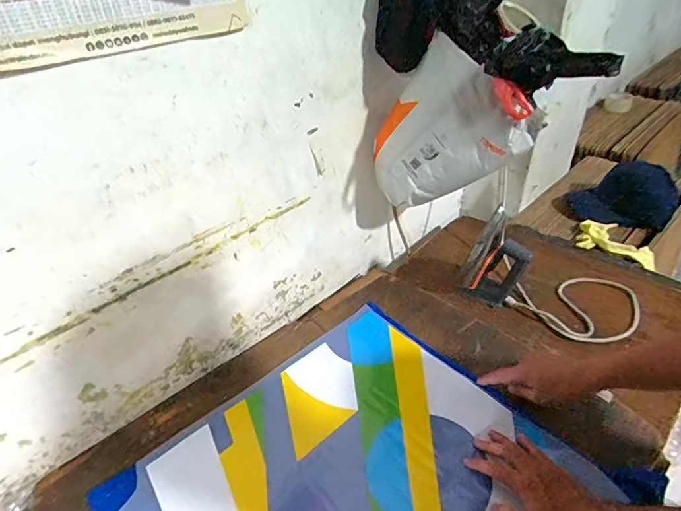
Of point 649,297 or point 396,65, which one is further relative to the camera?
point 649,297

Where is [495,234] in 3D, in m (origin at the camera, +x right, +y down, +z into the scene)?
(0.296, -0.041, 0.831)

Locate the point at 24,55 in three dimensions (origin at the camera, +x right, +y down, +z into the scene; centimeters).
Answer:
(-32.6, -20.6, 44.7)

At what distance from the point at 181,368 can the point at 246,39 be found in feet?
1.850

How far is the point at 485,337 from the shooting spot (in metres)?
0.846

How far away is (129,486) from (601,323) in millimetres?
949

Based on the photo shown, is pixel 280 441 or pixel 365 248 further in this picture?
pixel 365 248

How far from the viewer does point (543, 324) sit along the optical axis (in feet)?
2.821

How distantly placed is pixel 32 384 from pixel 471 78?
787 millimetres

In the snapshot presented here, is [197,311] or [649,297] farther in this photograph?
[649,297]

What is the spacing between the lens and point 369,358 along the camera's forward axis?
0.817 m

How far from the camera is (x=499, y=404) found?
71.7 centimetres

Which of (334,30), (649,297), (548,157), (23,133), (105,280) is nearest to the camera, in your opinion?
(23,133)

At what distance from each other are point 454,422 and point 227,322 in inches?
17.42

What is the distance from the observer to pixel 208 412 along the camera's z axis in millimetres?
746

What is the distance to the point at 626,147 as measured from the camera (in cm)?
154.8

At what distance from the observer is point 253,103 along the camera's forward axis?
0.659 m

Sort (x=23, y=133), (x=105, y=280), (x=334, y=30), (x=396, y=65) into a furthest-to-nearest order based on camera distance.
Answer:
1. (x=396, y=65)
2. (x=334, y=30)
3. (x=105, y=280)
4. (x=23, y=133)

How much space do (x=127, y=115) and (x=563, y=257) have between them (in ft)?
3.029

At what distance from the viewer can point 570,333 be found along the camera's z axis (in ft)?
2.704

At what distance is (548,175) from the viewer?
122.5cm

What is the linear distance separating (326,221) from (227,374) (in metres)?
0.360

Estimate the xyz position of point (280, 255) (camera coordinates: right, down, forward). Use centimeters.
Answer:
(-11.8, 0.1, 84.7)
